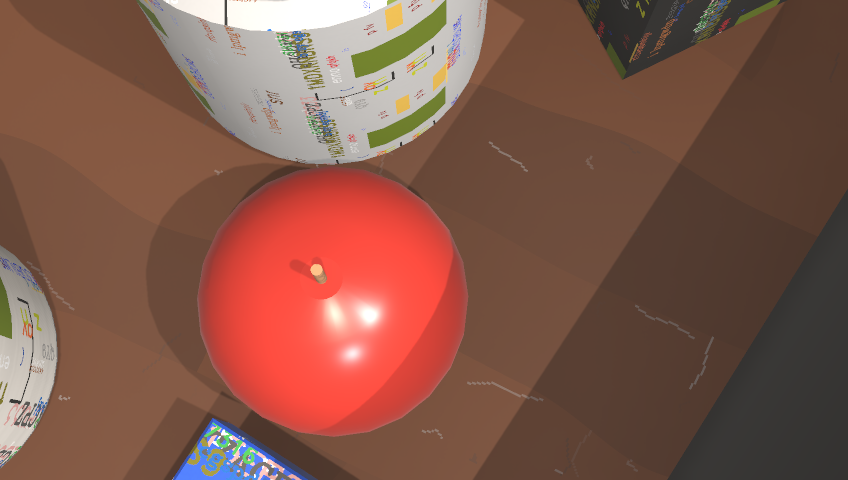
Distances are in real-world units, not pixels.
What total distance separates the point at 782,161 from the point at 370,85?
127 millimetres

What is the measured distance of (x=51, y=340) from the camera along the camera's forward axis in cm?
30.2

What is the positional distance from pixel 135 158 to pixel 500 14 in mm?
112

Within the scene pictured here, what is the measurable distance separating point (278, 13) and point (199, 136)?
4.28 inches

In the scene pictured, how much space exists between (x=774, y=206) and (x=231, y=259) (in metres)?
0.15

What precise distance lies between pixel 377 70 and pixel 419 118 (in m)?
0.05

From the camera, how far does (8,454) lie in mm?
296

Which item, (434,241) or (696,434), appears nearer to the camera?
(434,241)

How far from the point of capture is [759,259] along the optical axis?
313 mm

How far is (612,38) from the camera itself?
316 mm

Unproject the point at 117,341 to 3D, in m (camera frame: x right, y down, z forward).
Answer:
(-0.083, 0.028, 0.311)

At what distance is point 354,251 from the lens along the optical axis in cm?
25.4

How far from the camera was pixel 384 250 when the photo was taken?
256 mm

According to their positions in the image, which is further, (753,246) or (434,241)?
(753,246)

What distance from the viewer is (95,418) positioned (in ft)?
1.01

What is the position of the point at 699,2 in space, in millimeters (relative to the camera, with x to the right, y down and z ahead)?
(69, -60, 289)

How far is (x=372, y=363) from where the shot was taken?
25.4 cm

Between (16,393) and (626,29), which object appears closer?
(16,393)

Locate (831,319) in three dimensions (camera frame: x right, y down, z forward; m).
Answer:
(0.085, 0.016, 0.238)

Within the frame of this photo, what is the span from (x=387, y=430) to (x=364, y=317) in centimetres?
6.3

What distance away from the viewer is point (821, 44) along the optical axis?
0.33m
